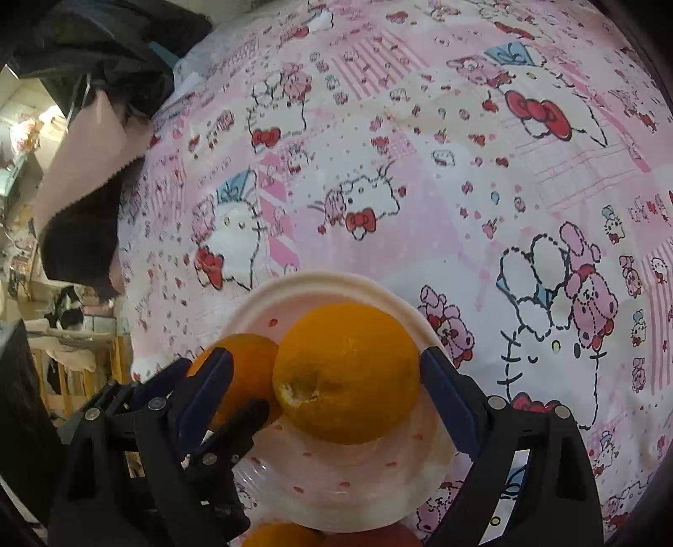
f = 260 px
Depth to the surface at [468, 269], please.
~14.5cm
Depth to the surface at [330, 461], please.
~16.4cm
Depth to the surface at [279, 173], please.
~23.4cm
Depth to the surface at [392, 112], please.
~18.4cm
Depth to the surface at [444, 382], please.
~8.5cm
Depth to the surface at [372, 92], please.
~19.7cm
